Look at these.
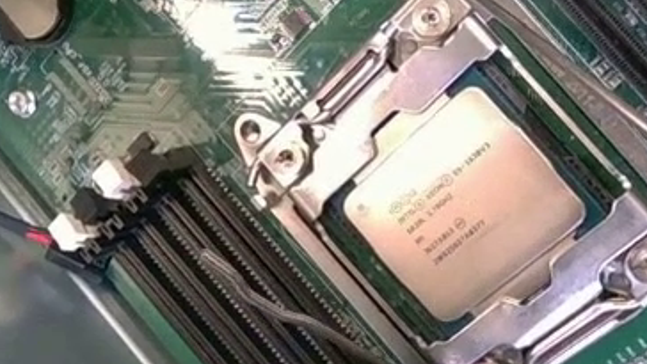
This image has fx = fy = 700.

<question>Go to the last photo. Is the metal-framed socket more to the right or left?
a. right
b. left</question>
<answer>a</answer>
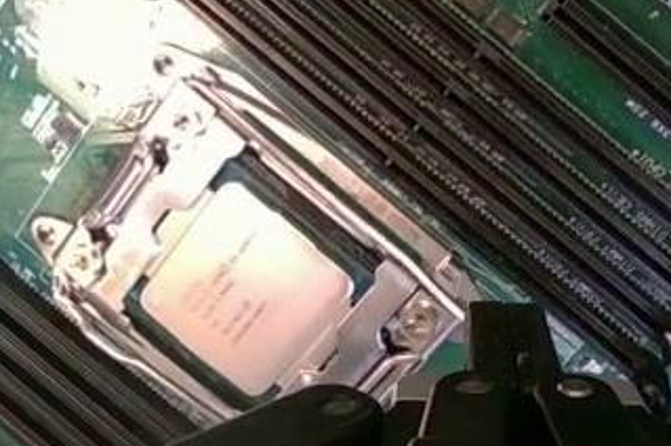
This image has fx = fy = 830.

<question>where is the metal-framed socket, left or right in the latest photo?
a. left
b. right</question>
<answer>a</answer>
